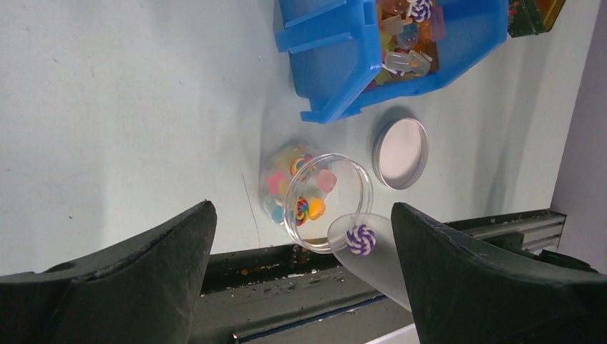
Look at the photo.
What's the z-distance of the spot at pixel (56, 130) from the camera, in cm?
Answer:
It's roughly 19.6 cm from the lens.
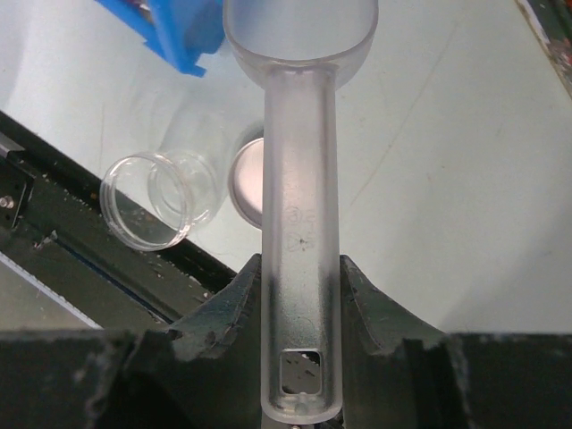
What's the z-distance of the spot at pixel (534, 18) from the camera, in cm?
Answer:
It's roughly 26.2 cm from the lens.
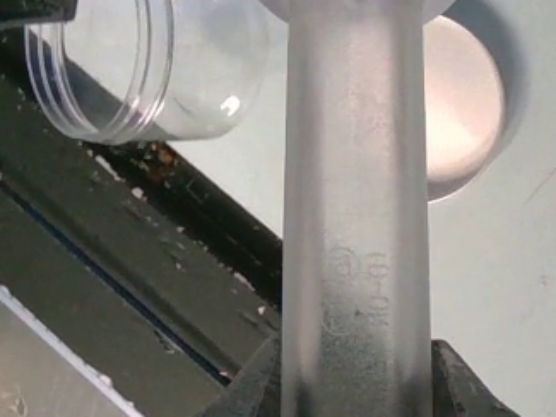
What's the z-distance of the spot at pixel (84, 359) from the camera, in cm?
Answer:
It's roughly 46.4 cm from the lens.
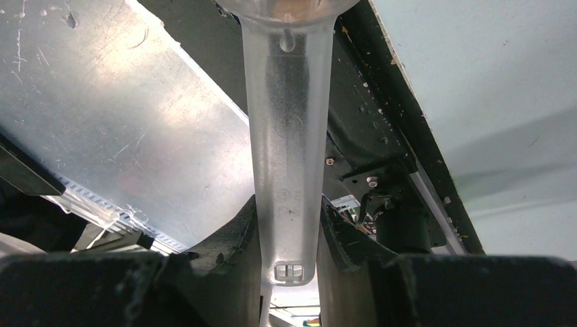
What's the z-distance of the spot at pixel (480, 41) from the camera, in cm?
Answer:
It's roughly 21.9 cm from the lens.
